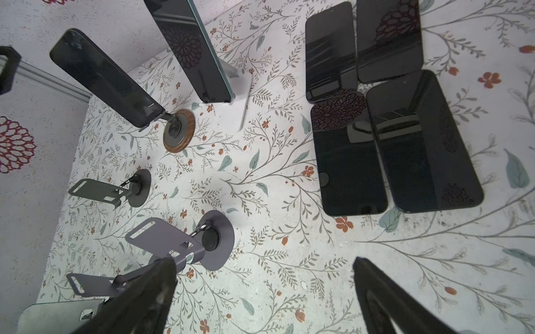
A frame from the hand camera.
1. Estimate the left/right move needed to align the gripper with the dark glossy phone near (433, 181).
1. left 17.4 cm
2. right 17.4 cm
2
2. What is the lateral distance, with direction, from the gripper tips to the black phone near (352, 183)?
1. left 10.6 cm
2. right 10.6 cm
2
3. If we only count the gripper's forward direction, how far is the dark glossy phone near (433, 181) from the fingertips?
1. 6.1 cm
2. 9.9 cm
2
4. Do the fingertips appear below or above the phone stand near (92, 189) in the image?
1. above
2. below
2
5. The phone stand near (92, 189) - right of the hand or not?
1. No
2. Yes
1
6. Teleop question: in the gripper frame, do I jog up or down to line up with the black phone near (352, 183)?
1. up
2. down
2
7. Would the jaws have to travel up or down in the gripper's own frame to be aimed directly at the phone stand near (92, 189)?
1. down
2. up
1
